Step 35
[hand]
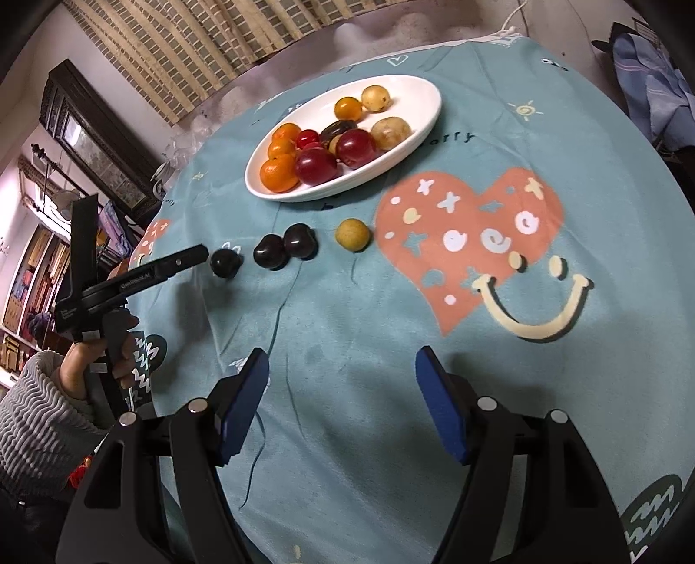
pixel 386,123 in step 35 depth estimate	22.0 cm
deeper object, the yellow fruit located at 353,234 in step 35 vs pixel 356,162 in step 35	pixel 356,162 in step 35
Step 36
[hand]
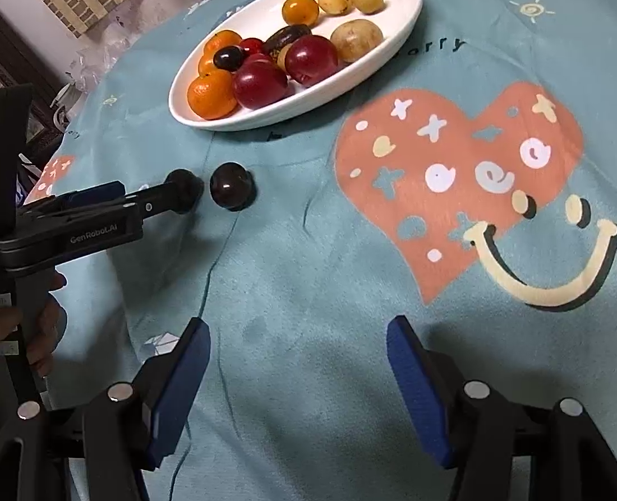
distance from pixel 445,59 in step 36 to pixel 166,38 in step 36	52.6 cm
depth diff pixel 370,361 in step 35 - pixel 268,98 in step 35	-78.5 cm
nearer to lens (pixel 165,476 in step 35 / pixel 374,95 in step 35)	pixel 165,476 in step 35
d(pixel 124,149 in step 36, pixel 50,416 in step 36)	36.9 cm
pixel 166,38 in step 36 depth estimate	50.0 cm
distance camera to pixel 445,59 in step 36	20.1 cm
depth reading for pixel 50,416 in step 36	6.3 cm
